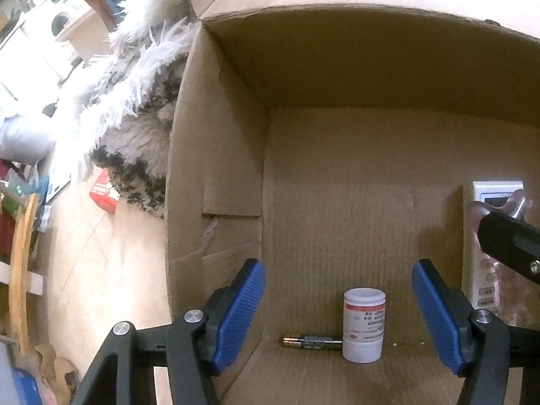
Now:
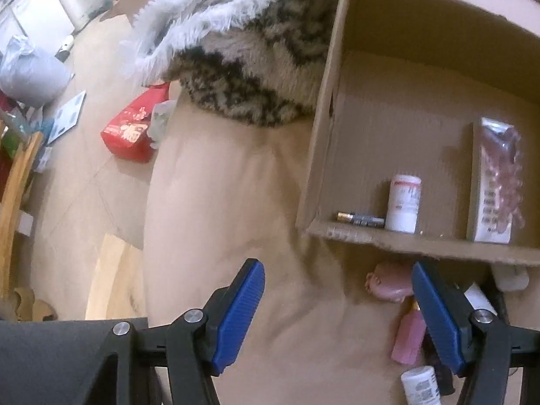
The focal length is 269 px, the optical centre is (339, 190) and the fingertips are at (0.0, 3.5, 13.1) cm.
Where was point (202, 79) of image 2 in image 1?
[121, 179]
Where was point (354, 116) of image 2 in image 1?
[290, 211]
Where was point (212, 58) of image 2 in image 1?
[115, 160]
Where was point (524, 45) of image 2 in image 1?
[526, 55]
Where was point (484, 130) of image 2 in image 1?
[477, 205]
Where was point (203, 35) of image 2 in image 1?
[104, 131]
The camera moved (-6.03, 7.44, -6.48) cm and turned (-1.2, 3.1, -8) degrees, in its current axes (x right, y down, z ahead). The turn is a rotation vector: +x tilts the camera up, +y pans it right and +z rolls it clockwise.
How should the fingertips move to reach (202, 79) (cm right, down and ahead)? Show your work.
In image 1: (121, 179)
Lens distortion: too large to triangulate
Estimated depth ~ 23.9 cm
Right of the camera ~ -14.4 cm
Down from the camera ~ -11.7 cm
Offset = (right, down, depth) - fingertips = (-14.4, -11.7, 23.9) - (0.0, 3.5, 13.1) = (-14.4, -15.2, 10.8) cm
Between the fingers? no
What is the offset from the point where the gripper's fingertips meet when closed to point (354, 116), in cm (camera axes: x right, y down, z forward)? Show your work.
In image 1: (290, 211)
Lens distortion: small
Without the rotation = (290, 211) rotated by (1.2, -3.1, 8) degrees = (273, 197)
Disparity in x = 273 - 354 = -81 px
Pixels from centre = 273 - 339 = -66 px
Depth = (focal length * move right - pixels from centre * move ahead) / disparity = (269 * (-6.03) - (-66) * (-6.48)) / (-81) = (-1622.07 - 427.68) / (-81) = -2049.75 / (-81) = 25.3 cm
Right of the camera ~ 1.5 cm
Down from the camera ~ -7.2 cm
Offset = (right, down, depth) - fingertips = (1.5, -7.2, 25.3) - (0.0, 3.5, 13.1) = (1.5, -10.7, 12.2) cm
Between the fingers? no
